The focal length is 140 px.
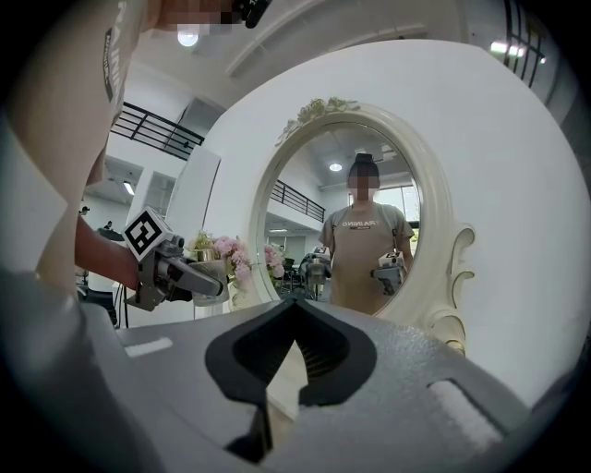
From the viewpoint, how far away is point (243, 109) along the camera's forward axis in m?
1.087

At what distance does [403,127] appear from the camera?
19.8 centimetres

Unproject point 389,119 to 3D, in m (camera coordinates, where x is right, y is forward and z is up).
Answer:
(0.201, 0.217, 0.247)

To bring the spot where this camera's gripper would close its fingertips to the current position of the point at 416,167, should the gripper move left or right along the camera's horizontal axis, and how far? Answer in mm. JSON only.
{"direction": "right", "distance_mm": 217}

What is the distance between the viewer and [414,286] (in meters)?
0.173

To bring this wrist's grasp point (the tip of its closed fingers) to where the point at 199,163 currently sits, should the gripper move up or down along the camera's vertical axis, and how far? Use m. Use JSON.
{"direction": "up", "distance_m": 0.626}

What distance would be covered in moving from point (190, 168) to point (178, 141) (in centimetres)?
269.7

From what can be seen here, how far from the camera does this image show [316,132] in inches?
15.47

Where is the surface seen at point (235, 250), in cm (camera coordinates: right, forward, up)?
(-17.9, 39.0, -4.8)

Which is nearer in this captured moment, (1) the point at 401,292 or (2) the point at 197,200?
(1) the point at 401,292

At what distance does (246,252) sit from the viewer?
1.360 feet

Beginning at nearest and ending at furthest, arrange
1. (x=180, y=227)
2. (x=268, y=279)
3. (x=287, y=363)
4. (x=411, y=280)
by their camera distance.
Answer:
(x=411, y=280) < (x=287, y=363) < (x=268, y=279) < (x=180, y=227)

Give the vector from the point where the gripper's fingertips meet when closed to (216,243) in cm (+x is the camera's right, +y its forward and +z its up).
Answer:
(-22.7, 27.2, 2.6)

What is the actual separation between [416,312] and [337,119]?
48.0cm

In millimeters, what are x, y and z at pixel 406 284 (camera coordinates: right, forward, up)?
(182, 187, -82)

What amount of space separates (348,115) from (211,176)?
1.125m

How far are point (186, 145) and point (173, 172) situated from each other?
30.82 inches

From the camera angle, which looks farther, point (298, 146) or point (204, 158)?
point (204, 158)

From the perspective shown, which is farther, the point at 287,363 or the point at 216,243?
the point at 216,243

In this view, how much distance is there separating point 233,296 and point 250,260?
0.168 metres

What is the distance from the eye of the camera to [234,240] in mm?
422

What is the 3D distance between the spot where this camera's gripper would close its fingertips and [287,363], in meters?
0.220

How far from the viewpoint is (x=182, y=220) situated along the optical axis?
854 mm

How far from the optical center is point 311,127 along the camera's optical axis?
382 mm

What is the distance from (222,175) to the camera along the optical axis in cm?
91.9

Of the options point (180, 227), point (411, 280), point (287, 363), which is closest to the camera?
point (411, 280)

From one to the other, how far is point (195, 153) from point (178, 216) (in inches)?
20.54
